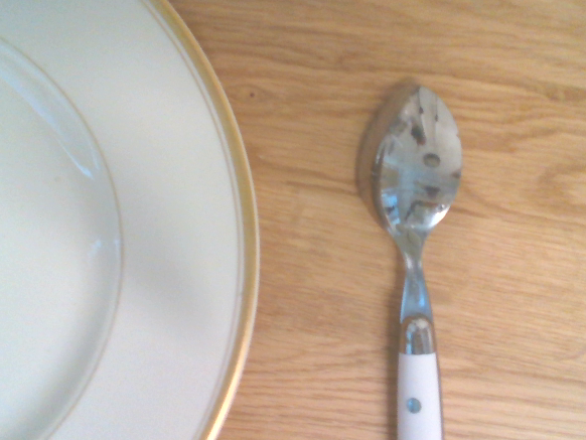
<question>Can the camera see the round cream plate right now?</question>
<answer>yes</answer>
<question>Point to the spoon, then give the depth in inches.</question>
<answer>(416, 227), 8 in</answer>
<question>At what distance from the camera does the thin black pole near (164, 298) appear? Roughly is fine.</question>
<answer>thin black pole not visible</answer>
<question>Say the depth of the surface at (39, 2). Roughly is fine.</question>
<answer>8 in</answer>
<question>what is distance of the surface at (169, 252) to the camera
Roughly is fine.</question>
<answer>8 in</answer>
